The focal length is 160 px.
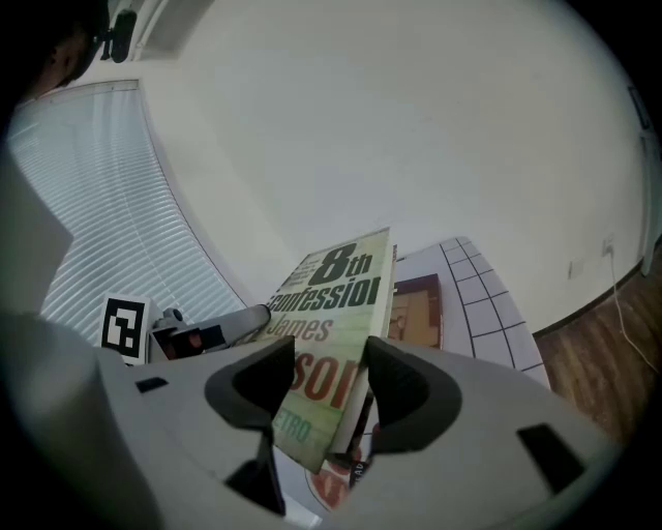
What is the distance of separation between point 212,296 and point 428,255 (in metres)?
0.660

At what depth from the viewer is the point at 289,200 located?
1.792 feet

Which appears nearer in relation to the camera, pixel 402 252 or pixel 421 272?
pixel 421 272

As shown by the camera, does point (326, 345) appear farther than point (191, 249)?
No

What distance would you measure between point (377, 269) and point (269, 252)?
54.1cm

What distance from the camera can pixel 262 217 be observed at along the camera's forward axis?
61.1 centimetres

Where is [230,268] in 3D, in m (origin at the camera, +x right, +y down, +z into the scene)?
(-0.320, 0.018, 0.442)

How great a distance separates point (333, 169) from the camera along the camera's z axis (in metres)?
0.437

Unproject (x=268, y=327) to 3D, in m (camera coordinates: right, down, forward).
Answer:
(-0.066, 0.068, 0.150)

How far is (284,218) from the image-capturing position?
59.3cm

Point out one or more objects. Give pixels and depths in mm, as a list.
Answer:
- brown book (417,314): 241 mm

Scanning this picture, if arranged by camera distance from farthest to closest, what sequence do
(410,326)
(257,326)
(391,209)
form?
(391,209), (410,326), (257,326)

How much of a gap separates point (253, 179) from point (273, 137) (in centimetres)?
18.9

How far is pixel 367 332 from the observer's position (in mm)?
96

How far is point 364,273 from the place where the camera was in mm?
128

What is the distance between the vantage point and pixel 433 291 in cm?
25.8

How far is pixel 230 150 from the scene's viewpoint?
1.690 ft

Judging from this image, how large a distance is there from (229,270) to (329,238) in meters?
0.355
